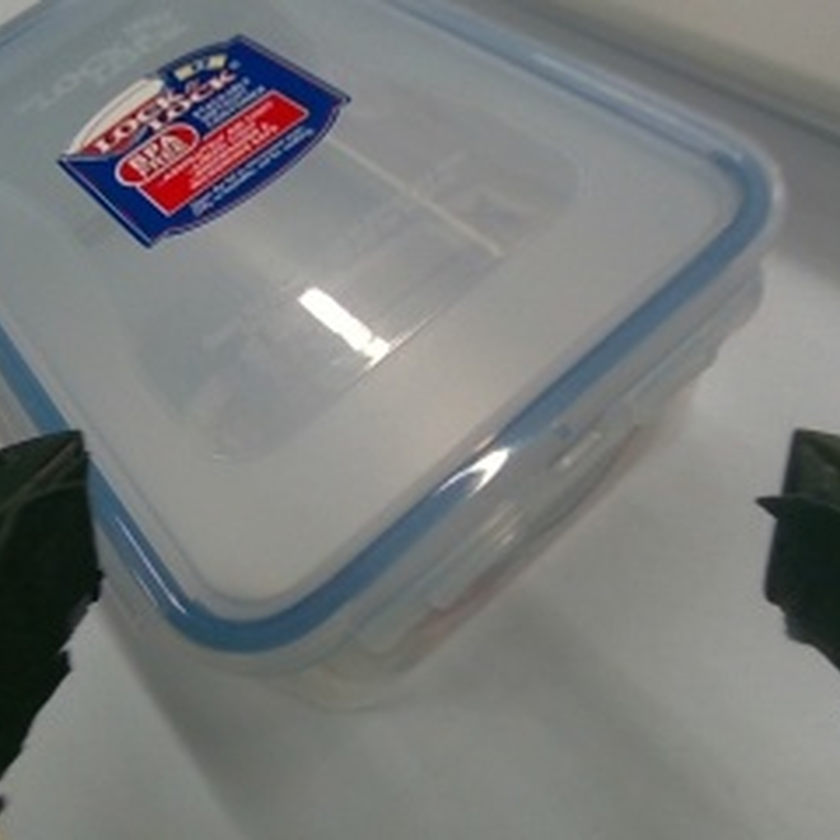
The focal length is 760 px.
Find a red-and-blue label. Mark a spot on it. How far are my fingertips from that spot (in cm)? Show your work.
Where the fingertips would meet: at (426, 463), depth ≈ 11.2 cm
Red-and-blue label: at (222, 120), depth ≈ 16.1 cm
Ahead = object depth - fingertip depth = 16.1 - 11.2 = 4.9 cm
Right of the fingertips ≈ -3.9 cm
Down from the fingertips ≈ -7.0 cm
Distance = sqrt(ahead^2 + right^2 + down^2) = sqrt(4.9^2 + (-3.9)^2 + (-7.0)^2) = 9.4 cm
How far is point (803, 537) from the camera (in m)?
0.08
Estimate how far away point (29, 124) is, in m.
0.17
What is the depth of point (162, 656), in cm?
17.7
